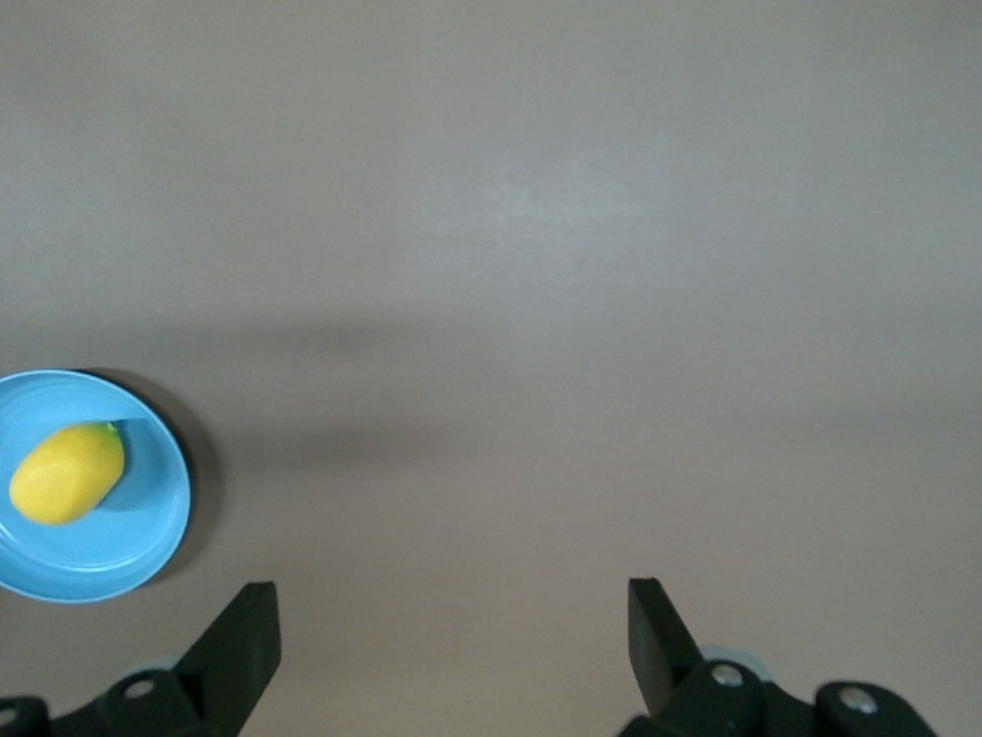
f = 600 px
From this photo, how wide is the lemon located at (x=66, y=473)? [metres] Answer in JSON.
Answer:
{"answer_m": 0.060}
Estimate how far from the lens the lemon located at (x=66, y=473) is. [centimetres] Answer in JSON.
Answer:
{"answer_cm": 44.4}
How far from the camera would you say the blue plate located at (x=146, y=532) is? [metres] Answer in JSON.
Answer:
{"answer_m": 0.506}
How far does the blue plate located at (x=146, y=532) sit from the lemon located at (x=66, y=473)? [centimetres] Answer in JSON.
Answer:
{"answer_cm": 9.0}
